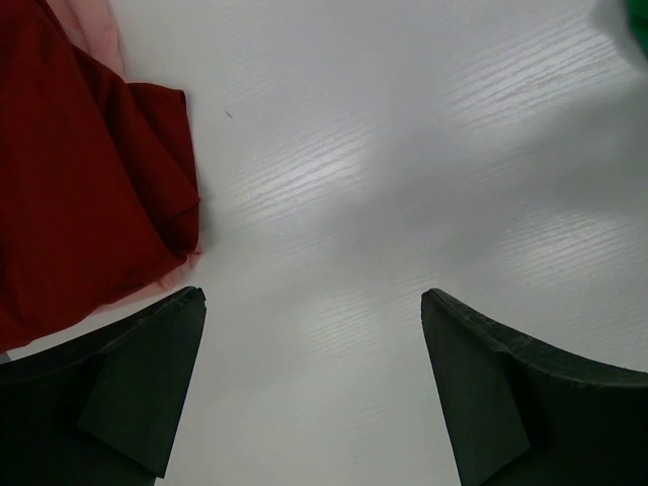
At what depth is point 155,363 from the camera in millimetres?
107

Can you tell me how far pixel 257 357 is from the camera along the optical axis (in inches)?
12.70

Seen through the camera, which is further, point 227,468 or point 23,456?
point 227,468

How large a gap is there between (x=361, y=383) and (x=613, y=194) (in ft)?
0.734

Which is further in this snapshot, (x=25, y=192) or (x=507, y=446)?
(x=25, y=192)

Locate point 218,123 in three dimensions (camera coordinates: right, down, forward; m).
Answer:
(-0.079, -0.091, 0.287)

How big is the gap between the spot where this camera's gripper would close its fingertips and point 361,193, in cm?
14.9

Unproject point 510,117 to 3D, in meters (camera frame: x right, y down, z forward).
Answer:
(0.122, -0.087, 0.261)

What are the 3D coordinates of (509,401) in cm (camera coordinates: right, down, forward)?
(3.6, 3.0, 7.6)

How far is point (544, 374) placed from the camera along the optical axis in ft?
0.219

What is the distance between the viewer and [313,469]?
1.110 ft

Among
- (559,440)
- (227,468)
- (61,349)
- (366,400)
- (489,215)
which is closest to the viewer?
(559,440)

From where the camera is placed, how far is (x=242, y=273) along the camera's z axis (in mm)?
309

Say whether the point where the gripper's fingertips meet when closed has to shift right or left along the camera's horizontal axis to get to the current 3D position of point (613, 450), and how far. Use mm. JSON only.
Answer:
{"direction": "right", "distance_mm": 45}

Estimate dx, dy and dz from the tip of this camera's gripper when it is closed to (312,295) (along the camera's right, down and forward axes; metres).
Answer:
(-0.005, 0.019, 0.156)

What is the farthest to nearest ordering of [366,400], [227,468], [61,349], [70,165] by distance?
[227,468] > [366,400] > [70,165] > [61,349]

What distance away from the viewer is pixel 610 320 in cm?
28.0

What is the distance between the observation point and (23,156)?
0.246 metres

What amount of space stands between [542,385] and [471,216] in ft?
0.746

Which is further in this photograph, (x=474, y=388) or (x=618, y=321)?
(x=618, y=321)

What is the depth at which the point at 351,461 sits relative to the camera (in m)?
0.332

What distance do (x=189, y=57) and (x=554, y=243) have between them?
288 mm

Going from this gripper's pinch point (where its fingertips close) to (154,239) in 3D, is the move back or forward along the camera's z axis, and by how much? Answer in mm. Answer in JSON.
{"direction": "forward", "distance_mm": 105}

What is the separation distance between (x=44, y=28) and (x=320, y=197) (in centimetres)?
19.1

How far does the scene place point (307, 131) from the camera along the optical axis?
280mm

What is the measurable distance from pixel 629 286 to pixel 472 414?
9.80 inches

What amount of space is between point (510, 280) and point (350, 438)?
0.593 ft
